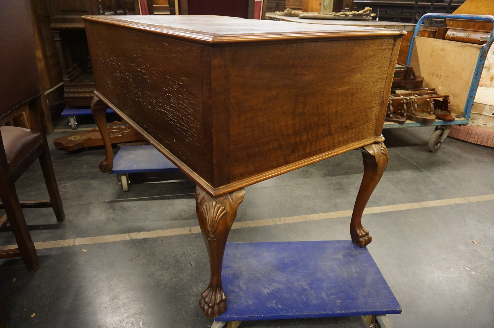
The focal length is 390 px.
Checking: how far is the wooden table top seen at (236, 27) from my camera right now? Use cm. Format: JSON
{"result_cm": 171.4}
